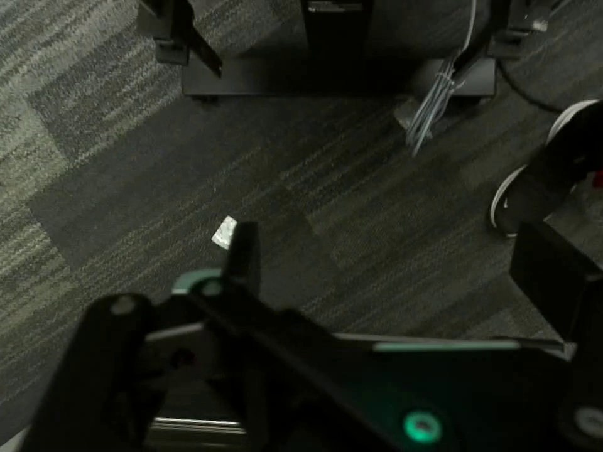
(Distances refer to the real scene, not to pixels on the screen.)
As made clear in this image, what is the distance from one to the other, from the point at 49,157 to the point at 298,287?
2.386 feet

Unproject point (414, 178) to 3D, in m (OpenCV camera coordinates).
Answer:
(0.277, -0.116, 1.125)

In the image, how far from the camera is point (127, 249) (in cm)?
119.5

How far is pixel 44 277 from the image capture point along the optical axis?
1220mm

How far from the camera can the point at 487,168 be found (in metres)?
1.106

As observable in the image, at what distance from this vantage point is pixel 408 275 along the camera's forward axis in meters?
1.125

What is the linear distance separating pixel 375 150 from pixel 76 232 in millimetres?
795

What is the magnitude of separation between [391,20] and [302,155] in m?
0.380

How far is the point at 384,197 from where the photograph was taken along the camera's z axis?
1.133 metres

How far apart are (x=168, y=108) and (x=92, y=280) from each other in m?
0.485

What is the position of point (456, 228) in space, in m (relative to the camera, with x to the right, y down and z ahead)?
(0.378, 0.007, 1.115)

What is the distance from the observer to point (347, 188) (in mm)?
1141

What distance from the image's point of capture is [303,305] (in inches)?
45.27

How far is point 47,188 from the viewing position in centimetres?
121.5

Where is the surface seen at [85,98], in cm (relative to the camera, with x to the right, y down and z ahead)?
(-55.3, -32.8, 119.9)

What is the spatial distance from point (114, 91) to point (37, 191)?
33.0 cm

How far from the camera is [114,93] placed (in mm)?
1191

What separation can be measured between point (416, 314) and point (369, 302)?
0.387ft
